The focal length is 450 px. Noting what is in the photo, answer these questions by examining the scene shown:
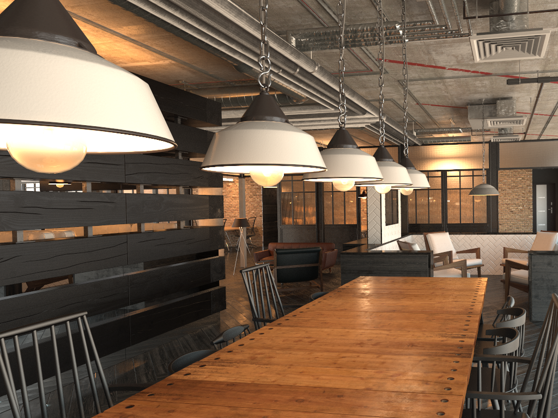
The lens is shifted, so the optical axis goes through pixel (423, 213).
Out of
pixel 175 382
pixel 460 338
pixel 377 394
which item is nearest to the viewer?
pixel 377 394

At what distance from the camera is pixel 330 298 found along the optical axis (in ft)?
10.4

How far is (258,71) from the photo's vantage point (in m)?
4.51

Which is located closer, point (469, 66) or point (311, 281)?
point (469, 66)

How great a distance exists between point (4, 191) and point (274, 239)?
1360 centimetres

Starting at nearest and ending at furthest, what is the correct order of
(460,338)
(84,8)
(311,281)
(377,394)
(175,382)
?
1. (377,394)
2. (175,382)
3. (460,338)
4. (84,8)
5. (311,281)

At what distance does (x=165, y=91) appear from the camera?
15.6 feet

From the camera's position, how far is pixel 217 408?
4.86 ft

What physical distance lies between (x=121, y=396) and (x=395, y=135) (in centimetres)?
597

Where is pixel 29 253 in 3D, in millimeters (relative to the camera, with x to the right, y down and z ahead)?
(-2933, 301, 3379)

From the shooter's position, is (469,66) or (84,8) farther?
(469,66)

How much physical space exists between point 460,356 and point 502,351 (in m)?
0.45

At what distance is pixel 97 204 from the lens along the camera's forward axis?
3.96 meters

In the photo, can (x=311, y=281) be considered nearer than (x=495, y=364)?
No

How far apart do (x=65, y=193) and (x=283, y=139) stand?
3.49 meters

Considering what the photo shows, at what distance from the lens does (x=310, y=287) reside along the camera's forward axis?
23.8ft

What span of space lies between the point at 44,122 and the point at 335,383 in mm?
1329

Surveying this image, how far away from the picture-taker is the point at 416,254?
569cm

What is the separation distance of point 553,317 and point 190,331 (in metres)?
4.63

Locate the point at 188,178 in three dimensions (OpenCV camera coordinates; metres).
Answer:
(-2.63, -0.40, 5.09)

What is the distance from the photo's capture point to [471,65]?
5.46 m

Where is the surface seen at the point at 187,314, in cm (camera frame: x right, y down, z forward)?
(-262, 113, 505)

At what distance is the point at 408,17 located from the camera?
402 centimetres
